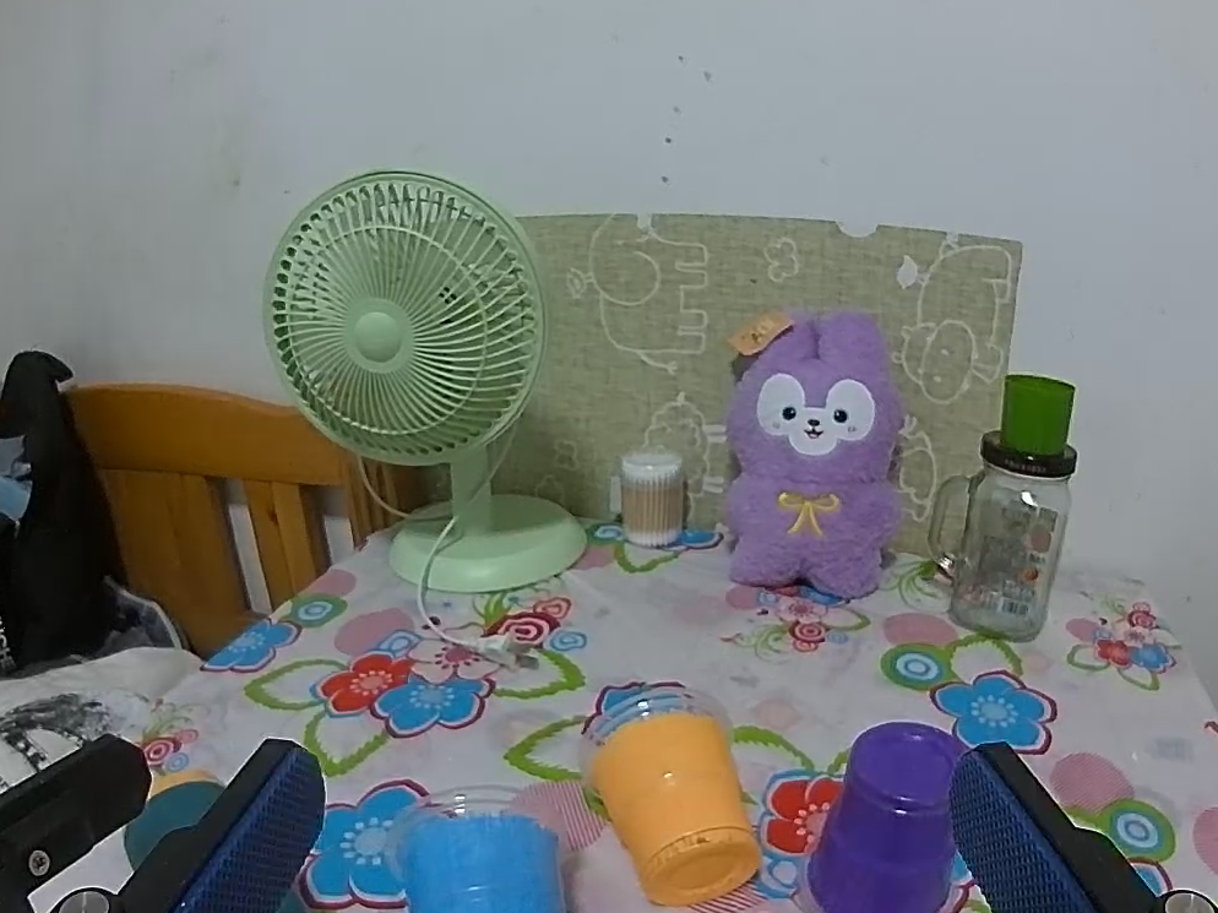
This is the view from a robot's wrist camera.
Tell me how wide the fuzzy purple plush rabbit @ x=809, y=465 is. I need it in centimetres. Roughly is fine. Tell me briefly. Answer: In reality, the fuzzy purple plush rabbit @ x=809, y=465 is 13 cm wide.
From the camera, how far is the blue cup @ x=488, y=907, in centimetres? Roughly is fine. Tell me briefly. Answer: The blue cup @ x=488, y=907 has a depth from the camera of 25 cm.
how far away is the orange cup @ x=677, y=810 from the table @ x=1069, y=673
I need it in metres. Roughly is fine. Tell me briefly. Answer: The segment joining the table @ x=1069, y=673 and the orange cup @ x=677, y=810 has a length of 0.33 m.
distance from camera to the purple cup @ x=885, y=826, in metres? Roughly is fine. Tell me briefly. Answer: Along the camera's viewing axis, the purple cup @ x=885, y=826 is 0.27 m out.
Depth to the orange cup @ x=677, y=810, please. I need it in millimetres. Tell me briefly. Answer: From the lens, the orange cup @ x=677, y=810 is about 304 mm away.
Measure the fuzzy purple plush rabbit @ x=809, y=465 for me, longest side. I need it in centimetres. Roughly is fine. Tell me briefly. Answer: Along its longest axis, the fuzzy purple plush rabbit @ x=809, y=465 measures 22 cm.
